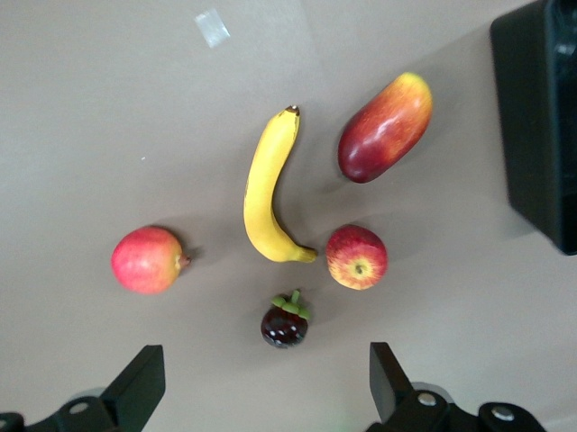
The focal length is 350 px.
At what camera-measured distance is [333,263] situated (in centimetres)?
39.8

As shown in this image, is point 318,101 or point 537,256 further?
point 537,256

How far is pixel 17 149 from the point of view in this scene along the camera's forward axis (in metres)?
0.402

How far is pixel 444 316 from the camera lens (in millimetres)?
496

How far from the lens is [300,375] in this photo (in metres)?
0.540

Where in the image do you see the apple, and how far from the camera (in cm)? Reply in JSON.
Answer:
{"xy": [355, 256], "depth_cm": 38.9}

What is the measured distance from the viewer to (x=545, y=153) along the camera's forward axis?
1.041ft

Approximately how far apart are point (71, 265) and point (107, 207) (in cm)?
10.7

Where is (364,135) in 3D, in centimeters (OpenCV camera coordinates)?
(7.2, -8.3, 34.4)

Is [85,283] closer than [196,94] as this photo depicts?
No

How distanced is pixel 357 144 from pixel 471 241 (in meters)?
0.221

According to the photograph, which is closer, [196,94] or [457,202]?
[196,94]

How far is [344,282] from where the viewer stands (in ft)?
1.312

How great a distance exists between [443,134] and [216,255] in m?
0.312

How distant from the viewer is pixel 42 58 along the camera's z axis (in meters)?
0.364

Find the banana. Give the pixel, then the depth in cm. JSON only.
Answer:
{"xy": [268, 189], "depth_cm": 38.8}

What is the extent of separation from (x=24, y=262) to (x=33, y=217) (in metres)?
0.072

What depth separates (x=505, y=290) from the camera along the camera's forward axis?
478mm

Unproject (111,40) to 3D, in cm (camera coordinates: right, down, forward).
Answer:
(-18.6, -18.5, 35.8)
